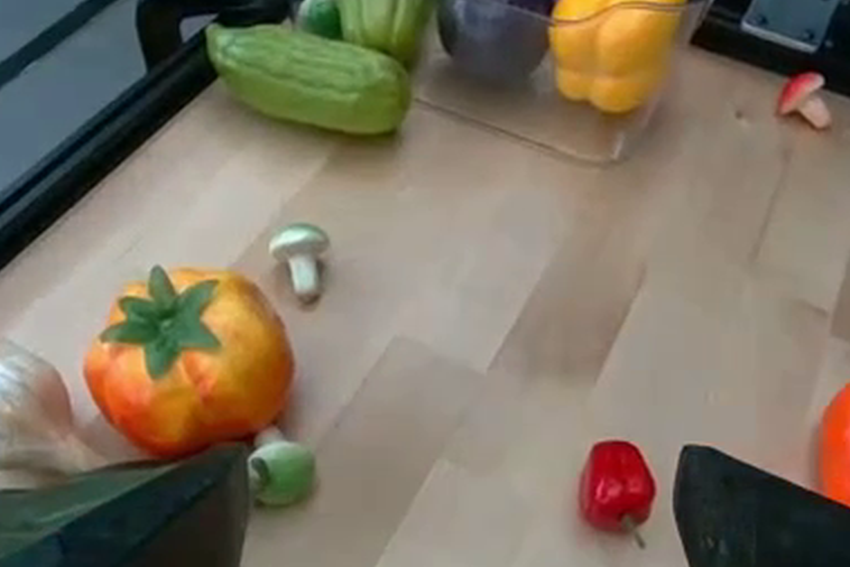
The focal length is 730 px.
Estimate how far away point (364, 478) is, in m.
0.311
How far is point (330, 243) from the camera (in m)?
0.385
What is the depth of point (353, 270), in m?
0.375
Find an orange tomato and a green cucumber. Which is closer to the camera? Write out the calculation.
Orange tomato: pixel (189, 355), depth ≈ 27.2 cm
Green cucumber: pixel (315, 81), depth ≈ 40.2 cm
Compare the depths: 27.2 < 40.2
Closer to the camera: orange tomato
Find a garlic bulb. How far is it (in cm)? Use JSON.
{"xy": [10, 411], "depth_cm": 28.0}
